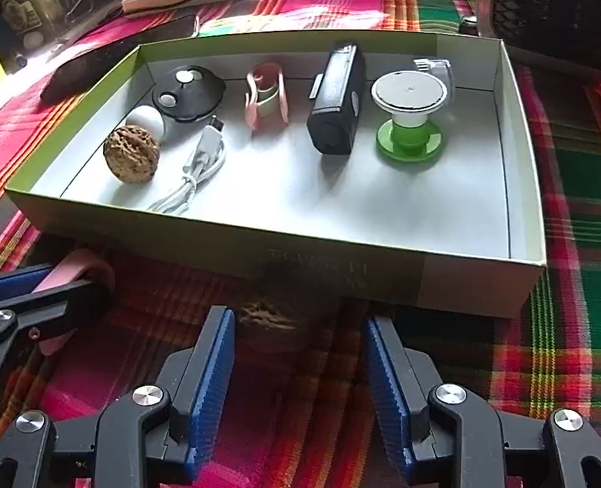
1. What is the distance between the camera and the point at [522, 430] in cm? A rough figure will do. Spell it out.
seven centimetres
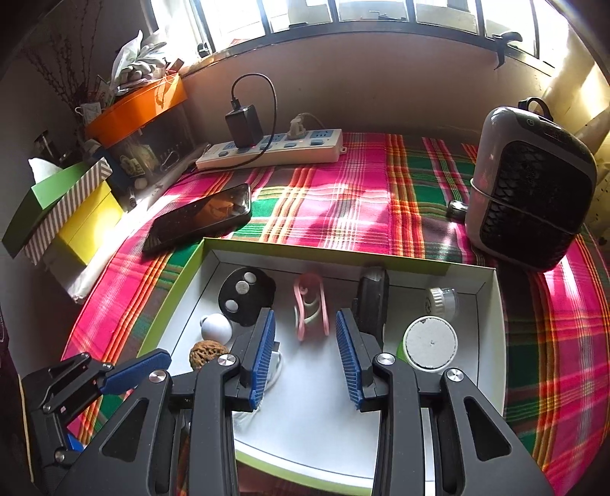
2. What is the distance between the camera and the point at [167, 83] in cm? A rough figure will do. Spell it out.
thirty-three centimetres
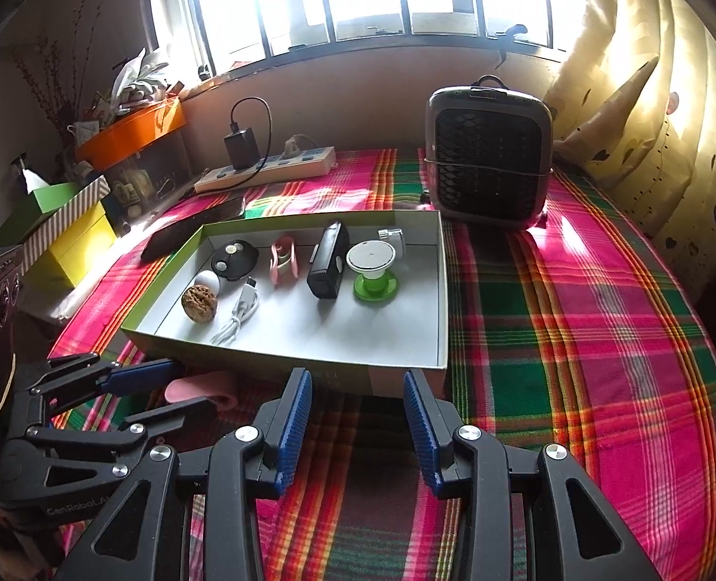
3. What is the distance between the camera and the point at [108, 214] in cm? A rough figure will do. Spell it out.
forty-five centimetres
